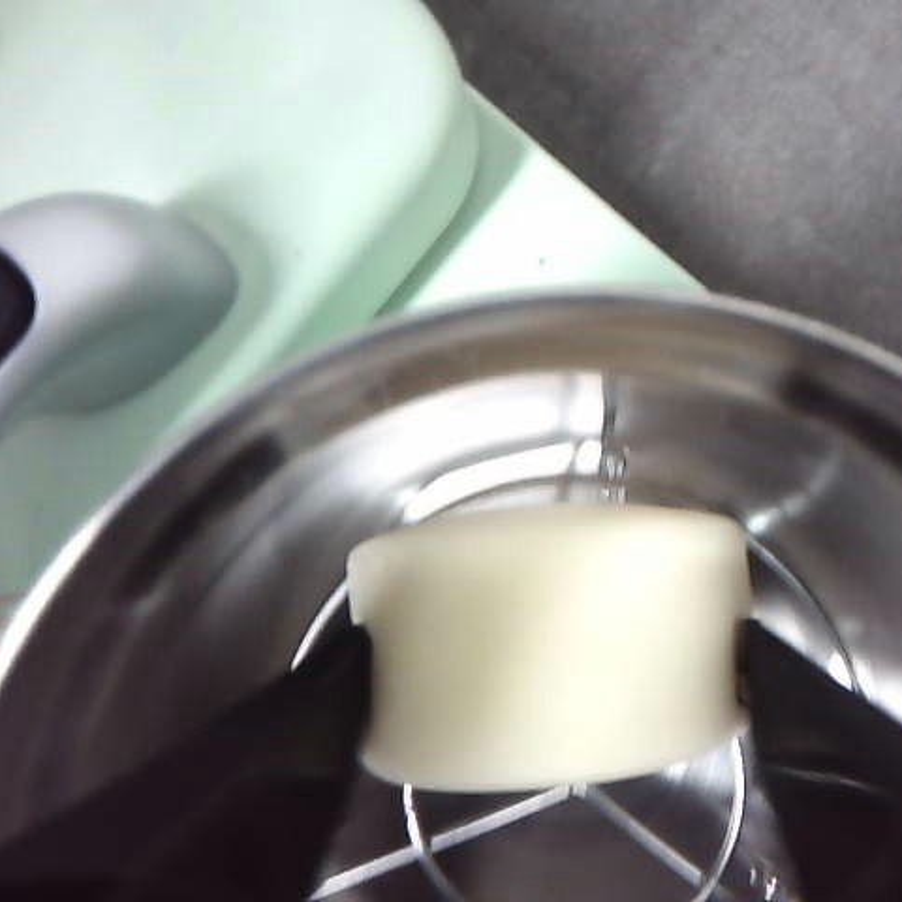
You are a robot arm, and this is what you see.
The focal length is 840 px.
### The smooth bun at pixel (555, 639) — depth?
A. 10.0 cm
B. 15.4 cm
A. 10.0 cm

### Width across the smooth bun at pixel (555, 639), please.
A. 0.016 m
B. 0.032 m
B. 0.032 m

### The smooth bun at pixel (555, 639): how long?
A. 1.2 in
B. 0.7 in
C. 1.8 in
C. 1.8 in

